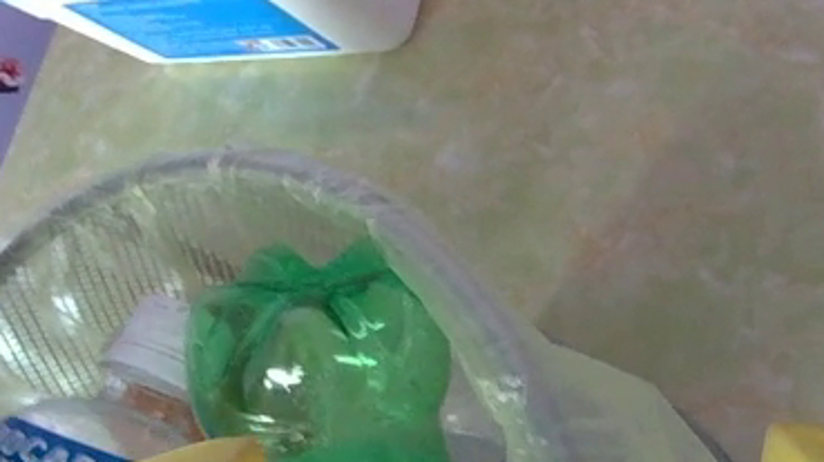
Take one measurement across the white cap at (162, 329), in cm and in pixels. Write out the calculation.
Real size ≈ 2.5 cm
Edge pixels: (141, 382), (174, 299)
Apparent size = sqrt((174 - 141)^2 + (382 - 299)^2) = 89 px
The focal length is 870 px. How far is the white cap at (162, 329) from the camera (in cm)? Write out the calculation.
Distance from the camera = focal length * real size / apparent size = 870 * 2.5 / 89 = 24.4 cm
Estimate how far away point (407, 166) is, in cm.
56.5
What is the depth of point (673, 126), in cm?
48.8
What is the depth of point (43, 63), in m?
0.811
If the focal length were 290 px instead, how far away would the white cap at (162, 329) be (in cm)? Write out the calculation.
Distance from the camera = focal length * real size / apparent size = 290 * 2.5 / 89 = 8.1 cm
